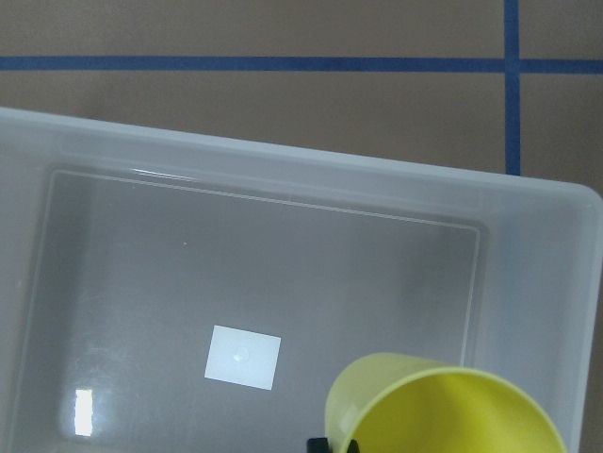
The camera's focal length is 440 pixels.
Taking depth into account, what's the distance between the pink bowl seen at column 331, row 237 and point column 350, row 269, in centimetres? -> No pink bowl in view
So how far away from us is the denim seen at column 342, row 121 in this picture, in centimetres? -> Denim not found
Is point column 286, row 373 farther from the camera than the yellow cup seen at column 443, row 411, or is it the other way around? -> Point column 286, row 373
Find the white label and give the pixel. -> column 243, row 357
Give a pixel on the box, and its distance along the optical axis in centimetres. -> column 284, row 157, 19.6 centimetres
